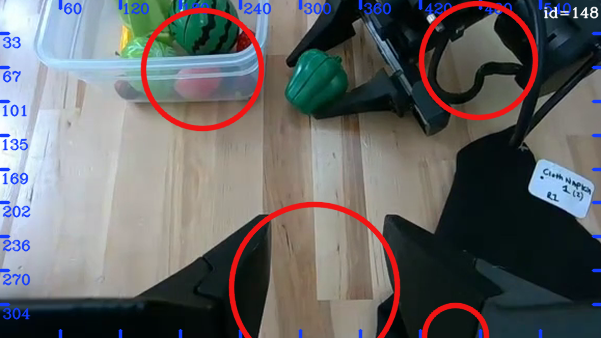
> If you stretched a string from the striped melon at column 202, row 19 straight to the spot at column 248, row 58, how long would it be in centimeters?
7.7 centimeters
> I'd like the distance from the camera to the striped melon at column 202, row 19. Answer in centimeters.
28.2 centimeters
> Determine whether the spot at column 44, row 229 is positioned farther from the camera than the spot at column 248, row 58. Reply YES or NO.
YES
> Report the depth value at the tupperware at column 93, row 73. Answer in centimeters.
26.0 centimeters
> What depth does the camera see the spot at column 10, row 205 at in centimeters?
29.0 centimeters
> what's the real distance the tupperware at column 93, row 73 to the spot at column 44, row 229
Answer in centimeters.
14.0 centimeters
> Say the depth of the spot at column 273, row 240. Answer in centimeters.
27.7 centimeters
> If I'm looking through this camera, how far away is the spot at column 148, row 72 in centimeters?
25.9 centimeters
